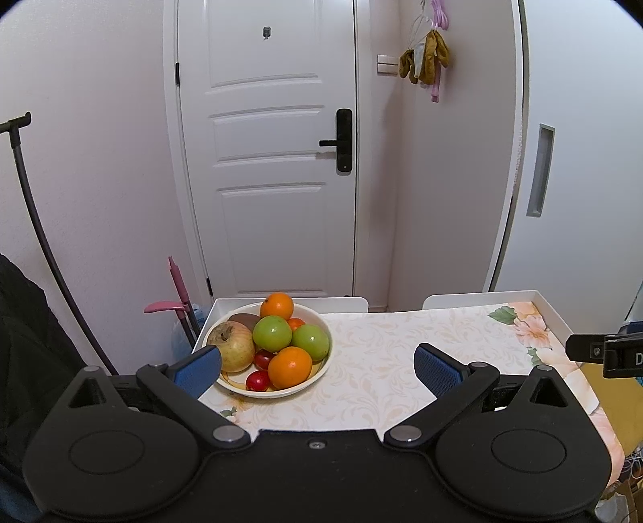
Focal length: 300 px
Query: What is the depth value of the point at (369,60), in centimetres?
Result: 98.7 cm
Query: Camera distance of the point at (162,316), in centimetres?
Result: 113.9 cm
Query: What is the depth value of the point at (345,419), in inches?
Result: 14.1 in
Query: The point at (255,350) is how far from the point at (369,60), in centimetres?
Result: 119.4 cm
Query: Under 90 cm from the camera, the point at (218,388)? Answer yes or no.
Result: Yes
